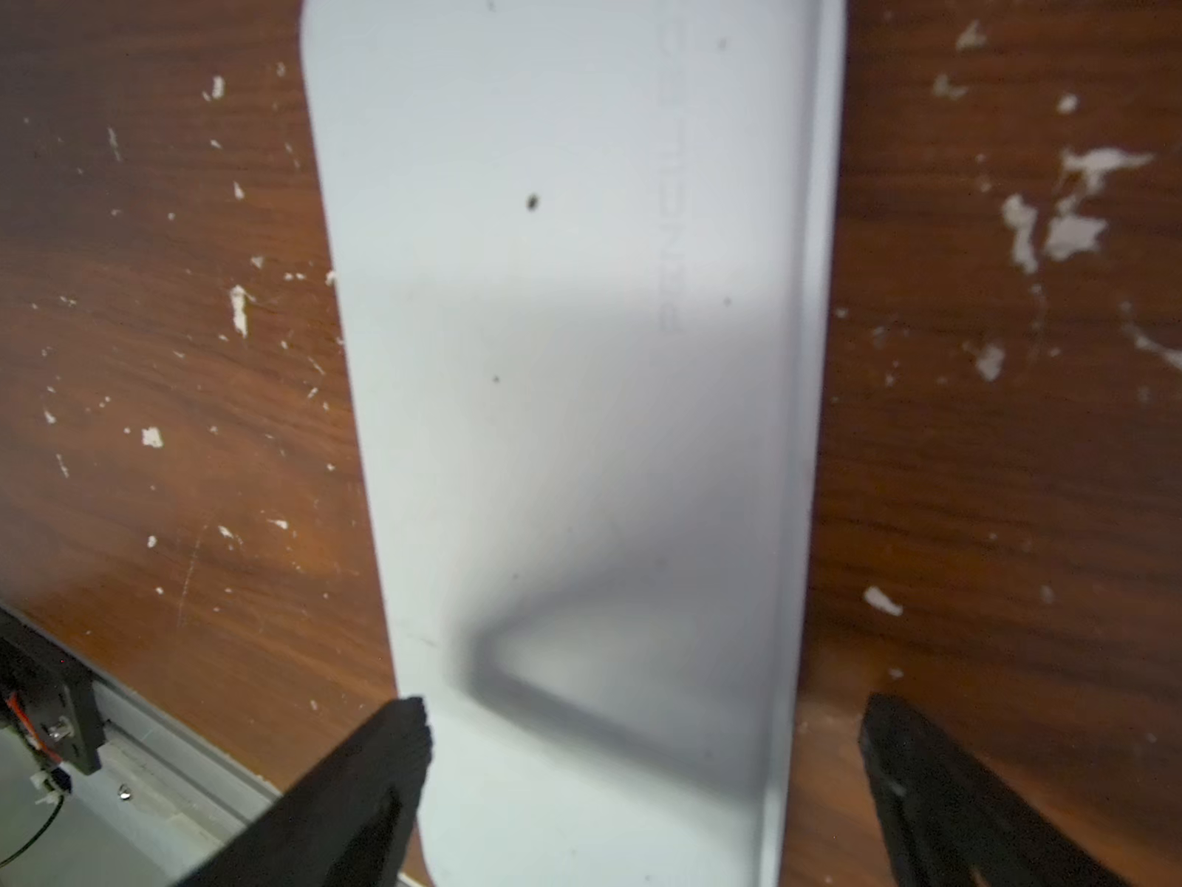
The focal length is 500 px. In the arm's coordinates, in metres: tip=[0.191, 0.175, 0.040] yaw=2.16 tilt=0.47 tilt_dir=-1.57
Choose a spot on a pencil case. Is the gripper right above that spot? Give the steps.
Pencil case: pixel (569, 308)
Where the gripper would land: (667, 643)
Gap right in the picture: about -0.012 m
Gap up in the picture: about 0.073 m
Picture right, in the arm's axes = (cos(yaw), sin(yaw)) = (cos(2.16), sin(2.16)) = (-0.556, 0.831)
Picture up, in the arm's axes = (-sin(yaw), cos(yaw)) = (-0.831, -0.556)
Move = gap right * picture right + gap up * picture up = -0.012 * (-0.556, 0.831) + 0.073 * (-0.831, -0.556) = (-0.054, -0.051) m
New position = tip + move = (0.191, 0.175) + (-0.054, -0.051) = (0.137, 0.124) m
Distance to move = sqrt((-0.054)^2 + (-0.051)^2) = 0.074 m
Lined up (within 0.02 m)? 0.074 >= 0.02, so no
